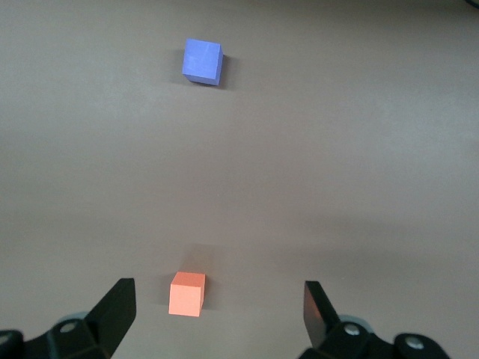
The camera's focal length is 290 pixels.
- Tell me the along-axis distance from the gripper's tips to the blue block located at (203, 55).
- about 14.6 in
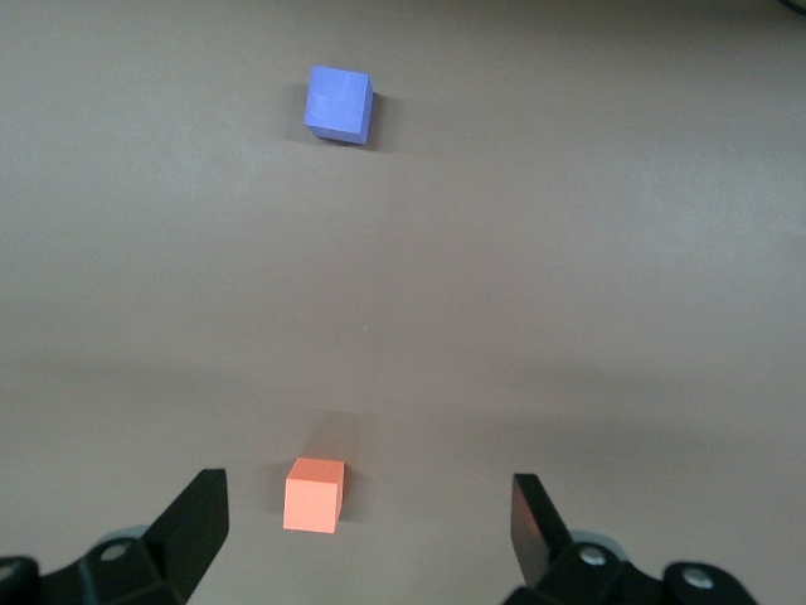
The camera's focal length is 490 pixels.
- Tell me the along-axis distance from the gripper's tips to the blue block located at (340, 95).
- about 14.6 in
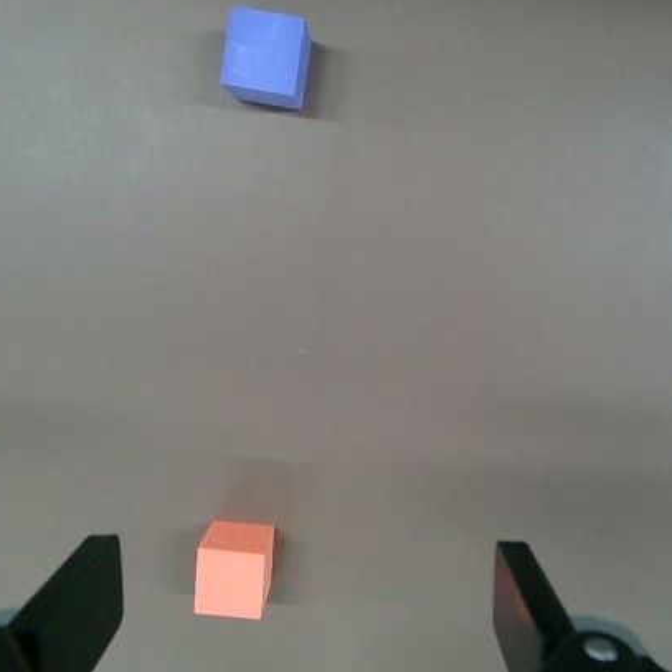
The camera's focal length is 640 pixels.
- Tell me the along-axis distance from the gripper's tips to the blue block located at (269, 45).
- about 14.6 in
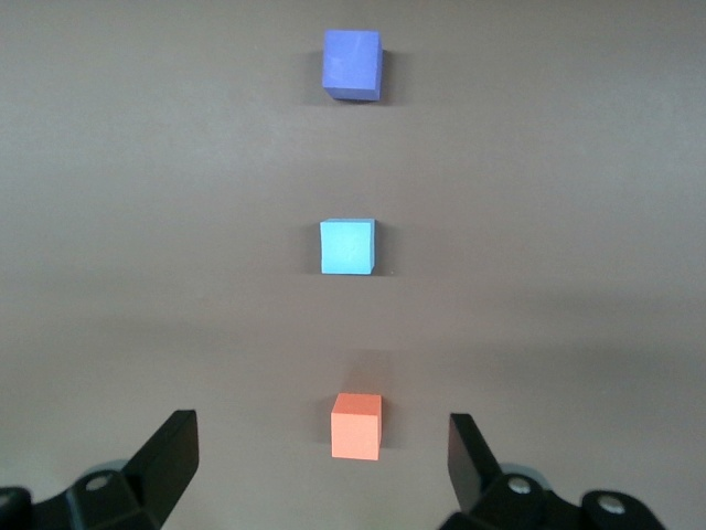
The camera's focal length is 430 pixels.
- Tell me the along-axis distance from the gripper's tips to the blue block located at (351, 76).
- about 13.3 in
